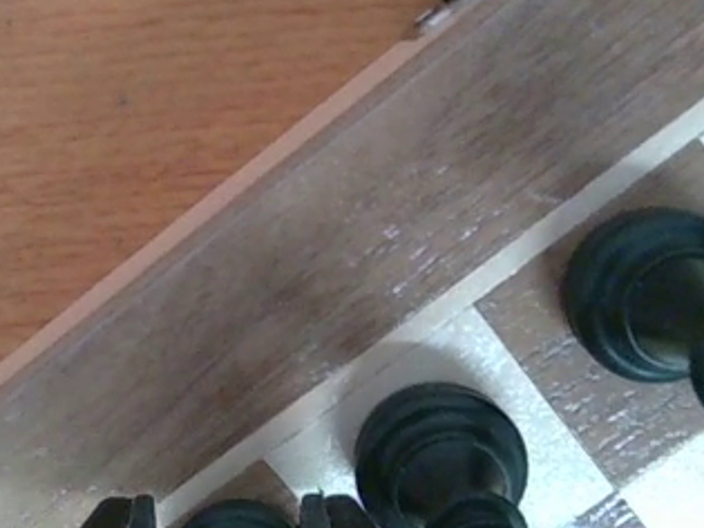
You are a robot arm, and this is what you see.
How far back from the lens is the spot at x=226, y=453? 0.104 meters
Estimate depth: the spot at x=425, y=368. 0.104 meters
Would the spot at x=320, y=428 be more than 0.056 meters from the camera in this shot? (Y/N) Y
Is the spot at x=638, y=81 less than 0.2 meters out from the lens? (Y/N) Y
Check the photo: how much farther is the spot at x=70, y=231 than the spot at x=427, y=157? 0.021 meters
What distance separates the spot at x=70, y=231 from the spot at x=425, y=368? 0.053 meters
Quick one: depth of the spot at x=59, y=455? 0.101 meters
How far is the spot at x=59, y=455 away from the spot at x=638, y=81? 0.078 meters
